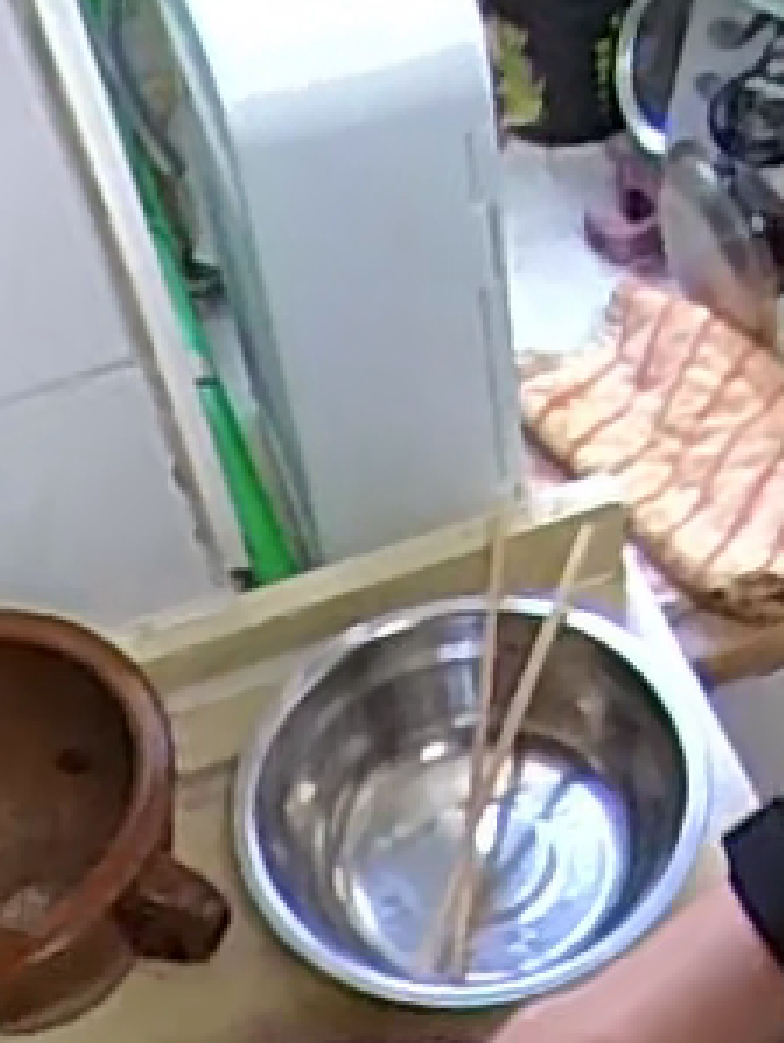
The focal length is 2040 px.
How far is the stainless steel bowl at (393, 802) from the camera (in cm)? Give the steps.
Edges: (233, 802), (709, 802)
True size ≈ 18.7 cm
Apparent size = 709 − 233 = 476 px
Depth = focal length × true size ÷ apparent size = 2040 × 18.7 ÷ 476 = 80.1 cm
